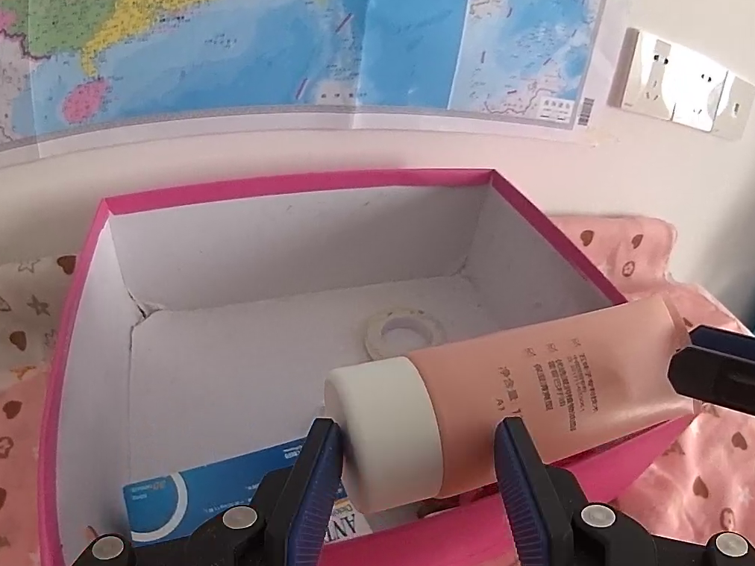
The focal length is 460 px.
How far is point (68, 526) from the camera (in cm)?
11.7
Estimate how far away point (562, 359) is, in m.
0.145
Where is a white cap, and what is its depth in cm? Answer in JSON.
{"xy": [379, 401], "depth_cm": 11.6}
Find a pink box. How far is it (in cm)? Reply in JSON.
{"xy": [213, 303], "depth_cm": 33.0}
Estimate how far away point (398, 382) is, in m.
0.121
